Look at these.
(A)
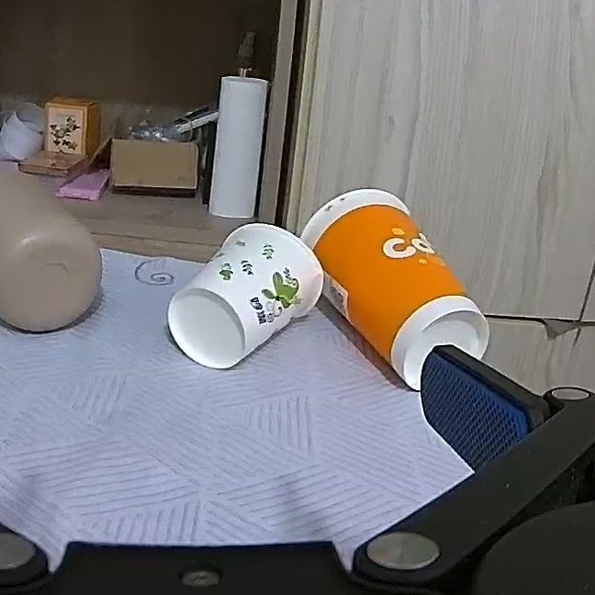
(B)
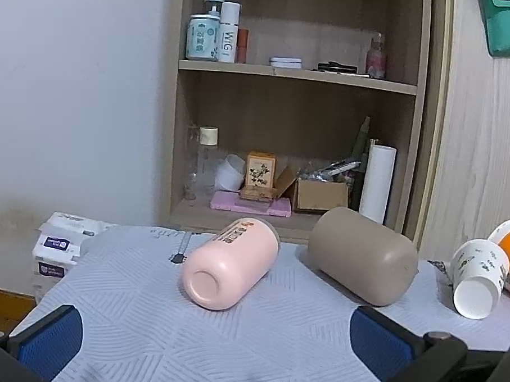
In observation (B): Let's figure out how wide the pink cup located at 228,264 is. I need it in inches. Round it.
~2 inches
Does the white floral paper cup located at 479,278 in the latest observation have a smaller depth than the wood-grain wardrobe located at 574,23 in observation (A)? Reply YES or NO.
YES
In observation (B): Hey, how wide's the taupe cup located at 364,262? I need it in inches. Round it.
~3 inches
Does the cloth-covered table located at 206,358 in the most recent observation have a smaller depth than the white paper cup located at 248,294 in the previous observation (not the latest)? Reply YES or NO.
YES
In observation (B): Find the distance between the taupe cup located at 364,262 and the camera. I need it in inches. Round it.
~15 inches
